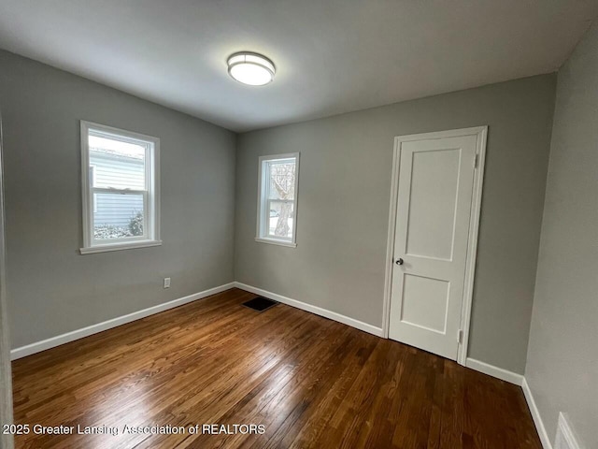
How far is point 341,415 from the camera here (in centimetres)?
174

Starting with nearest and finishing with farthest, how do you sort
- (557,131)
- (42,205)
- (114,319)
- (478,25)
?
1. (478,25)
2. (557,131)
3. (42,205)
4. (114,319)

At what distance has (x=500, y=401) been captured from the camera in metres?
1.91

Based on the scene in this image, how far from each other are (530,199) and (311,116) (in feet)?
7.48

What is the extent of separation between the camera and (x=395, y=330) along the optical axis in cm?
270

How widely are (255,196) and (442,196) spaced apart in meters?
2.46

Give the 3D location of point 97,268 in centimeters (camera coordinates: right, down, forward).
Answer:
(-204, 45, 260)

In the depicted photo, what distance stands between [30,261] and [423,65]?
3594 millimetres

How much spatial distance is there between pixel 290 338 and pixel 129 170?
252cm

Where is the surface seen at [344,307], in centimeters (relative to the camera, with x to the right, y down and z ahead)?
(54, 98, 304)

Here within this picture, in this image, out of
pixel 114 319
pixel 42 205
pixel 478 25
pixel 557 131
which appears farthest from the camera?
pixel 114 319

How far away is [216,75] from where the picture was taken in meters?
2.23

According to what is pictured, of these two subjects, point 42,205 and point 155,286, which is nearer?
point 42,205

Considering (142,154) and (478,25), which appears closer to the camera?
(478,25)

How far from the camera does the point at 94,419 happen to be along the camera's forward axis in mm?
1637

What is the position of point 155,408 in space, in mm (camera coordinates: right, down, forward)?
(-969, 1241, 1737)

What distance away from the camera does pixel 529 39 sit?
5.34ft

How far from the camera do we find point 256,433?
1.59m

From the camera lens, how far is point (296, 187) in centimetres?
336

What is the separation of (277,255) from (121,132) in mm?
2292

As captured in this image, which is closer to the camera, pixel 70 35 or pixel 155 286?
pixel 70 35

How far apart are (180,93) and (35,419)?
9.16 ft

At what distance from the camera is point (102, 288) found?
264 centimetres
